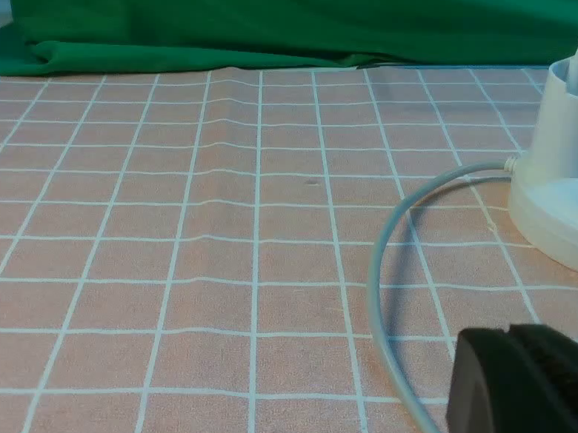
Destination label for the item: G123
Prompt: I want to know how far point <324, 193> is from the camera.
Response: About 450 mm.

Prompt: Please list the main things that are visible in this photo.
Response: Checked surface, green fabric, pale cable, white object, dark gripper part

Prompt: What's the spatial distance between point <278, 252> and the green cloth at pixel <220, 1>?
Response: About 325 mm.

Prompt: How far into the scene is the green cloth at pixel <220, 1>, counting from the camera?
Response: About 623 mm.

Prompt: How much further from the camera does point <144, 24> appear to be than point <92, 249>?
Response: About 242 mm.

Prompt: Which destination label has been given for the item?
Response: G123

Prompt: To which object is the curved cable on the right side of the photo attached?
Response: The cable is attached to the white, rounded object at the right edge.

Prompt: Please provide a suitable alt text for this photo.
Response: A checked surface with a pale cable curving from a white object at the right, and green fabric along the back.

